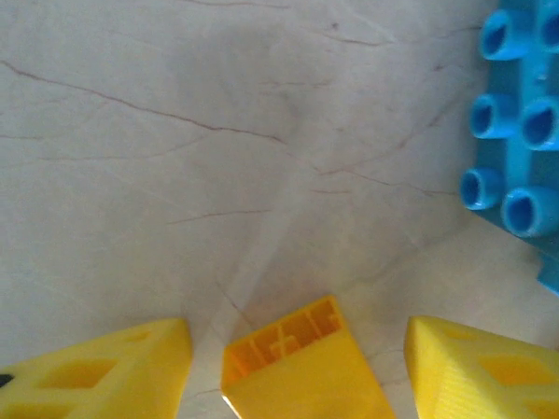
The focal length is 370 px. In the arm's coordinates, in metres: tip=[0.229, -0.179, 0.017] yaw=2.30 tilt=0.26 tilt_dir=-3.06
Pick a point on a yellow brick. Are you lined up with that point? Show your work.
Yellow brick: at (300, 363)
Spot straight below the gripper: (296, 334)
Error right in the image ≈ -0.001 m
Error up in the image ≈ 0.001 m
Image right, in the arm's axes = (cos(yaw), sin(yaw)) = (cos(2.30), sin(2.30)) = (-0.666, 0.746)
Image up, in the arm's axes = (-sin(yaw), cos(yaw)) = (-0.746, -0.666)
Move = error right × image right + error up × image up = -0.001 × (-0.666, 0.746) + 0.001 × (-0.746, -0.666) = (0.000, -0.001) m
Target = tip + move = (0.229, -0.179) + (0.000, -0.001) = (0.229, -0.180) m
Length of the move = √(0.000² + (-0.001)²) = 0.001 m
Lined up (within 0.02 m)? 0.001 < 0.02, so yes
